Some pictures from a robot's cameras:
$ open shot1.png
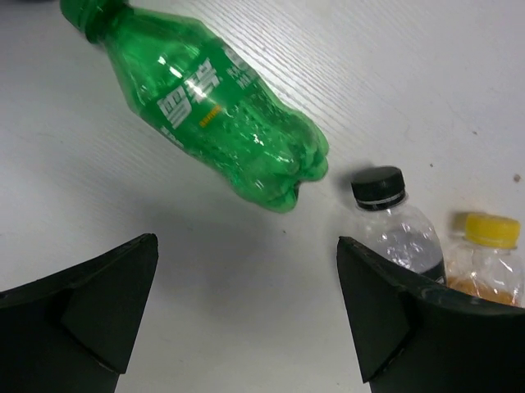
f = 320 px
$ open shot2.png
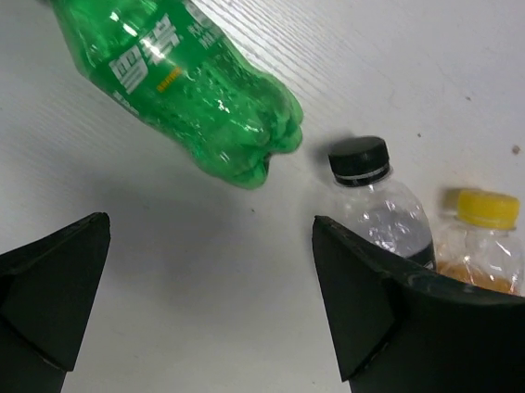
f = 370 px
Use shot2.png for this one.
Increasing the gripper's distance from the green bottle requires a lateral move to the right.
